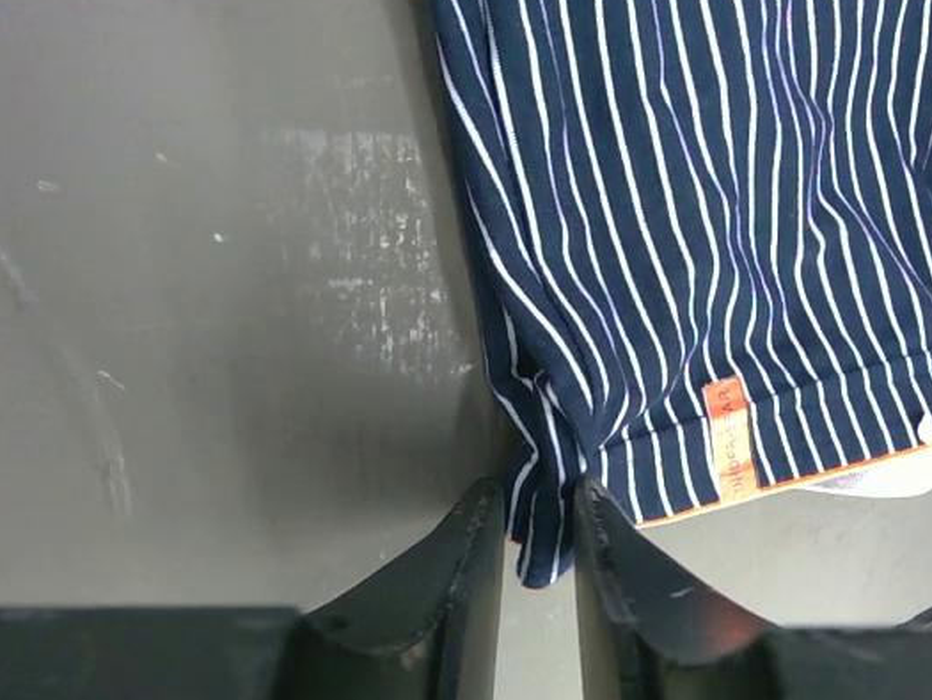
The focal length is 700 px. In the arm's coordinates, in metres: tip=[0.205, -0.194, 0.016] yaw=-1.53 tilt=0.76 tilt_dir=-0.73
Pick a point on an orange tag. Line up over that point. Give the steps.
Orange tag: pixel (723, 441)
Where the gripper would land: (535, 491)
Error right in the image ≈ 0.041 m
Error up in the image ≈ 0.007 m
Image right, in the arm's axes = (cos(yaw), sin(yaw)) = (cos(-1.53), sin(-1.53)) = (0.041, -0.999)
Image up, in the arm's axes = (-sin(yaw), cos(yaw)) = (0.999, 0.041)
Move = error right × image right + error up × image up = 0.041 × (0.041, -0.999) + 0.007 × (0.999, 0.041) = (0.009, -0.041) m
Target = tip + move = (0.205, -0.194) + (0.009, -0.041) = (0.214, -0.235) m
Length of the move = √(0.009² + (-0.041)²) = 0.042 m
Already lined up (within 0.02 m)? 0.042 ≥ 0.02, so no
